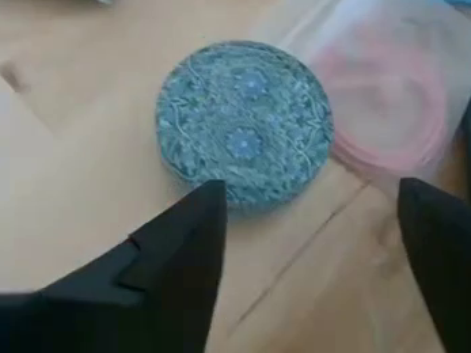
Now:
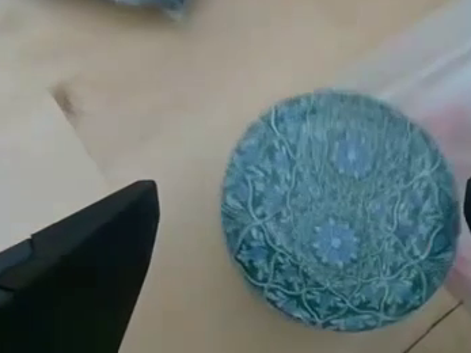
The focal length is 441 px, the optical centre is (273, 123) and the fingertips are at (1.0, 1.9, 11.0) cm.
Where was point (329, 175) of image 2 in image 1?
[234, 99]
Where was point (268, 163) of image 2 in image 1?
[188, 94]
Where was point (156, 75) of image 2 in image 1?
[91, 50]
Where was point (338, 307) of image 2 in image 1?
[250, 187]
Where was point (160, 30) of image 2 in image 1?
[90, 15]
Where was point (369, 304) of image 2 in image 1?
[272, 183]
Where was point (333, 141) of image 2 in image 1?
[236, 75]
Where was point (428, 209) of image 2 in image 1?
[308, 116]
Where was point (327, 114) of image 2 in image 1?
[230, 57]
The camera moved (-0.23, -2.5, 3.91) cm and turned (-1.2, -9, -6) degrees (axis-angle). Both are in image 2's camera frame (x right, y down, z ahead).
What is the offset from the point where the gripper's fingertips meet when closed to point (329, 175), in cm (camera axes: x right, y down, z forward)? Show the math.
Same point in image 1: (234, 99)
Lens distortion: small
Corrected for the turn = (234, 99) rotated by (1.2, 9, 6) degrees = (307, 89)
Parallax in y = 89 - 175 = -86 px
Pixels from centre = 89 - 123 = -34 px
Depth = (focal length · move down - pixels from centre · move ahead) / parallax = (441 · (-2.5) - (-34) · 3.91) / (-86) = (-1102.5 - (-132.94)) / (-86) = -969.56 / (-86) = 11.3 cm
Right of the camera = (x - centre x) · depth / focal length = (329 - 273) · 11.3 / 441 = 1.4 cm
Down from the camera = (y - centre y) · depth / focal length = (175 - 123) · 11.3 / 441 = 1.3 cm
From the fingertips = (right, down, depth) - fingertips = (1.4, 1.3, 11.3) - (1.0, 1.9, 11.0) = (0.4, -0.6, 0.3) cm
Between the fingers? yes
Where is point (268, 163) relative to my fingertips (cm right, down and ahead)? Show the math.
Same point in image 1: (188, 94)
Lens distortion: small
Corrected for the turn = (188, 94) rotated by (1.2, 9, 6) degrees = (262, 80)
Parallax in y = 80 - 163 = -83 px
Pixels from centre = 80 - 123 = -43 px
Depth = (focal length · move down - pixels from centre · move ahead) / parallax = (441 · (-2.5) - (-43) · 3.91) / (-83) = (-1102.5 - (-168.13)) / (-83) = -934.37 / (-83) = 11.3 cm
Right of the camera = (x - centre x) · depth / focal length = (268 - 273) · 11.3 / 441 = -0.1 cm
Down from the camera = (y - centre y) · depth / focal length = (163 - 123) · 11.3 / 441 = 1.0 cm
From the fingertips = (right, down, depth) - fingertips = (-0.1, 1.0, 11.3) - (1.0, 1.9, 11.0) = (-1.1, -0.9, 0.3) cm
Between the fingers? maybe
